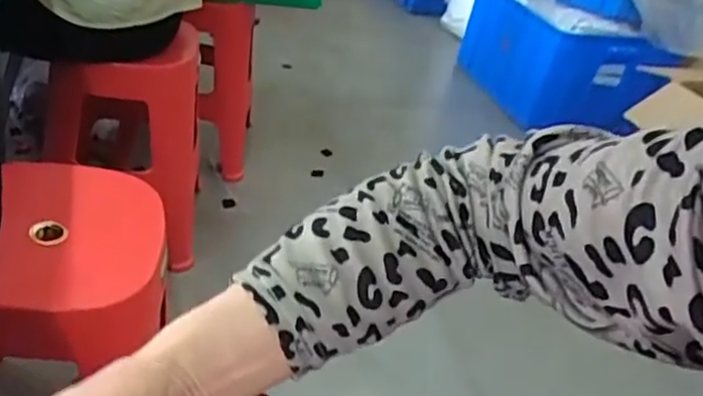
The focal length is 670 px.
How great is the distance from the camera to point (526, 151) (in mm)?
359

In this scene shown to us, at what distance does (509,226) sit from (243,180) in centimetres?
152.7

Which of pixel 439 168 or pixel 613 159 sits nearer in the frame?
pixel 613 159

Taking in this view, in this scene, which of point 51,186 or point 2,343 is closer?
point 2,343

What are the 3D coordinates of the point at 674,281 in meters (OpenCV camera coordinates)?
(0.116, 0.030, 0.274)

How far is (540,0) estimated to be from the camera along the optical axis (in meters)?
2.354

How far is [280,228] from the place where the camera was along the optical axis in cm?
178.9

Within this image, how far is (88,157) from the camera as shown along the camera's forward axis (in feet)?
5.539

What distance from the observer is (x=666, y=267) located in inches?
11.07

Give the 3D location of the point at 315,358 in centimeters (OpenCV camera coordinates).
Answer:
(-2.0, 8.2, 35.1)

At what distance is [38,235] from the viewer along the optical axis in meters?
0.802

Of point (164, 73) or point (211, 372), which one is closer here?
point (211, 372)

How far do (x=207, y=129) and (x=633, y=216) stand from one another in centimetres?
159.9

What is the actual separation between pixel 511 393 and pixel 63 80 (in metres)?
1.095

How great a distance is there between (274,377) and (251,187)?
150.5 cm

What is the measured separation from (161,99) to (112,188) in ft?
1.363

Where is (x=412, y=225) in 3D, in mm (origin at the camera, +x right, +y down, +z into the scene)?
(30, 14, 369)

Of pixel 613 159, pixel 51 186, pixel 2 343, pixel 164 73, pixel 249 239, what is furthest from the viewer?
pixel 249 239

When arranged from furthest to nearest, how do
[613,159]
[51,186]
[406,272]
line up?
[51,186], [406,272], [613,159]

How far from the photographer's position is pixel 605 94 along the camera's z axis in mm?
2255

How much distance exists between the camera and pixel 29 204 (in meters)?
0.816

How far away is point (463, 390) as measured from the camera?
4.588 feet

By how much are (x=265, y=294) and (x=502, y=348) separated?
111.4 centimetres
